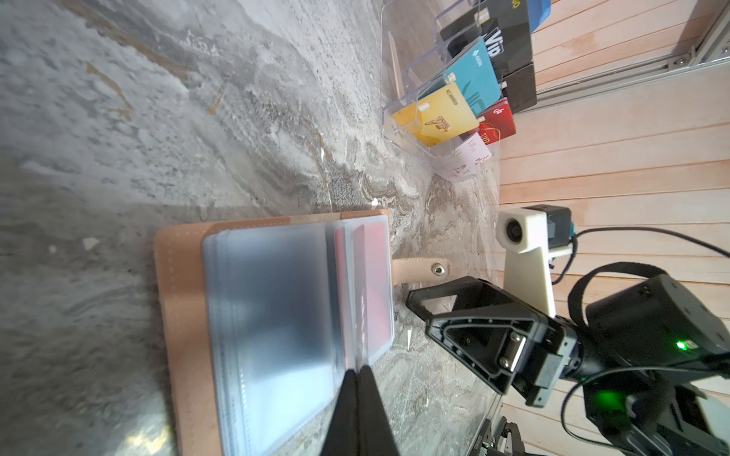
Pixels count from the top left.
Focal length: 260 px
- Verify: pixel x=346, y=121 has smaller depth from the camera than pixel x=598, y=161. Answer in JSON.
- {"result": true}
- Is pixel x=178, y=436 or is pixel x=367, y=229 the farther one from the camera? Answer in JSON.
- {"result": "pixel x=367, y=229"}
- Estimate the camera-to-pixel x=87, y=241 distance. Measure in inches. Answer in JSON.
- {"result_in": 3.1}
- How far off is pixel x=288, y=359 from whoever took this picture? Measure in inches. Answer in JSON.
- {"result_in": 4.8}
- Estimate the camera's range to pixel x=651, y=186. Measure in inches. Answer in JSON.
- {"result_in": 23.4}
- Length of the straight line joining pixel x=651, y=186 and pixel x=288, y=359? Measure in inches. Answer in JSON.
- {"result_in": 34.4}
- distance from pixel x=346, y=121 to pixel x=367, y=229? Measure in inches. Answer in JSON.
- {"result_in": 2.8}
